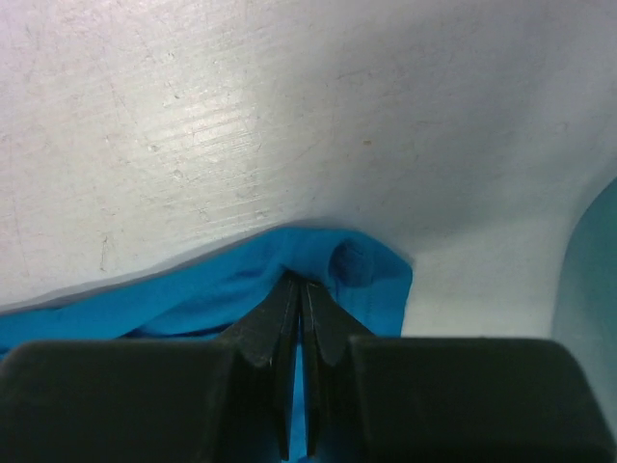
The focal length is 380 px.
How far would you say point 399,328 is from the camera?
161 millimetres

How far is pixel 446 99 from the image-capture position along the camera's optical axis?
10.2 centimetres

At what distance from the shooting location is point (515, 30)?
9.0 cm

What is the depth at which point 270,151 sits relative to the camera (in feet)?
0.378

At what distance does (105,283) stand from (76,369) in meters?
0.146

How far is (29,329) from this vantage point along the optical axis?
0.570 ft

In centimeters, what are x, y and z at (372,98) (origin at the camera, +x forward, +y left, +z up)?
(10.3, -1.8, 3.6)

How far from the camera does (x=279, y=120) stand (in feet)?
0.355

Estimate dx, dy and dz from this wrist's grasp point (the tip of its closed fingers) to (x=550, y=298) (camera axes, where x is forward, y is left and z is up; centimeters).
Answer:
(0.5, -10.3, -0.9)

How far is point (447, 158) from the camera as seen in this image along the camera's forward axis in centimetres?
11.4

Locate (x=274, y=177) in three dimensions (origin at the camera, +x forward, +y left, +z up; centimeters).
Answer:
(12.1, 1.0, 1.7)

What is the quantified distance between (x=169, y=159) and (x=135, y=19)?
0.039m

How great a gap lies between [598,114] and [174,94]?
0.382ft

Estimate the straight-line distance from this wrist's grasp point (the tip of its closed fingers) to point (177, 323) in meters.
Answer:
0.058

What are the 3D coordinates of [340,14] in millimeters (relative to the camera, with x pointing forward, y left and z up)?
(90, -8, 51)

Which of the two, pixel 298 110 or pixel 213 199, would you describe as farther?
pixel 213 199

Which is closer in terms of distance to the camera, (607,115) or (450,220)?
(607,115)

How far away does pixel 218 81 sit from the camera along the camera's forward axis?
101 mm

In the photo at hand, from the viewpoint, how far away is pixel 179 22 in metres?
0.092

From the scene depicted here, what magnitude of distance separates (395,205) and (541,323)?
0.097 m

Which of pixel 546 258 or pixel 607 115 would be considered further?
pixel 546 258

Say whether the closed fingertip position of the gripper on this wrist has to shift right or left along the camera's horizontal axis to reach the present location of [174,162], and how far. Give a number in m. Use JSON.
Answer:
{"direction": "left", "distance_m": 0.038}

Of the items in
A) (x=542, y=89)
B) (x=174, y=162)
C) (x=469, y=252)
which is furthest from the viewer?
(x=469, y=252)

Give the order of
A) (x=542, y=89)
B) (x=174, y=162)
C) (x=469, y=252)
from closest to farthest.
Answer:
(x=542, y=89) < (x=174, y=162) < (x=469, y=252)

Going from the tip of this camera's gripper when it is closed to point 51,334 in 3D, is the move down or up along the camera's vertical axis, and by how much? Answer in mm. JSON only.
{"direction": "down", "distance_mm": 29}

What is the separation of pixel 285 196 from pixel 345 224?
0.024 metres
